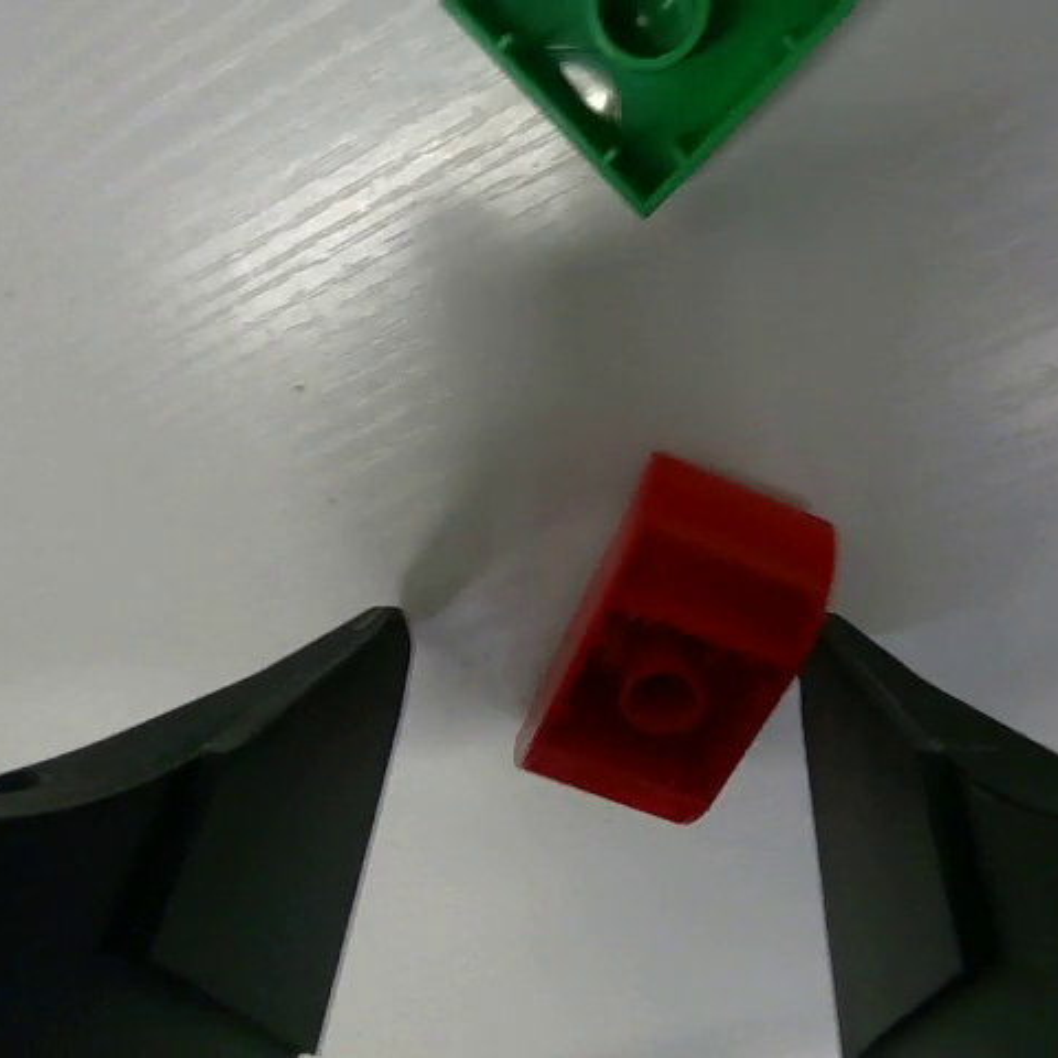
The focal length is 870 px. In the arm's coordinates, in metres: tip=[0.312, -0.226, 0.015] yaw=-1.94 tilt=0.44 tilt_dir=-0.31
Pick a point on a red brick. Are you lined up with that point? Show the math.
Red brick: at (682, 640)
Where the gripper would land: (586, 633)
Error right in the image ≈ 0.016 m
Error up in the image ≈ 0.008 m
Image right, in the arm's axes = (cos(yaw), sin(yaw)) = (cos(-1.94), sin(-1.94)) = (-0.361, -0.933)
Image up, in the arm's axes = (-sin(yaw), cos(yaw)) = (0.933, -0.361)
Move = error right × image right + error up × image up = 0.016 × (-0.361, -0.933) + 0.008 × (0.933, -0.361) = (0.002, -0.018) m
New position = tip + move = (0.312, -0.226) + (0.002, -0.018) = (0.314, -0.244) m
Distance to move = √(0.002² + (-0.018)²) = 0.018 m
Lined up (within 0.02 m)? 0.018 < 0.02, so yes
